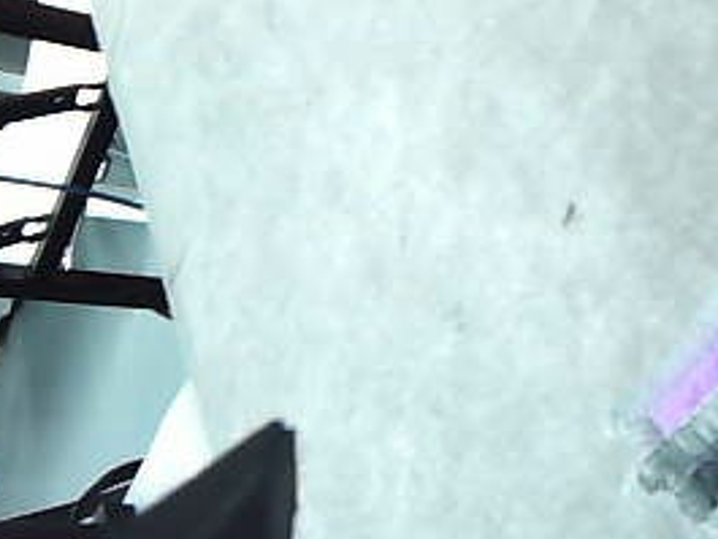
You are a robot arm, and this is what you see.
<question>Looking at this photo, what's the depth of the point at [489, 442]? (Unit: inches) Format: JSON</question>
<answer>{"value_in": 9.7}</answer>
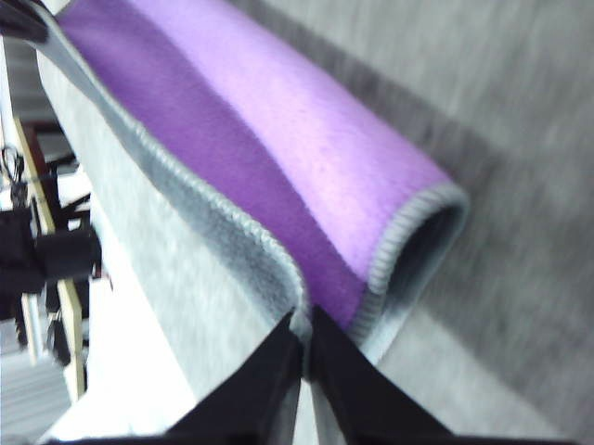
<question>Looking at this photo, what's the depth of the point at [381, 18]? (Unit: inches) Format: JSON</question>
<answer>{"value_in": 4.9}</answer>
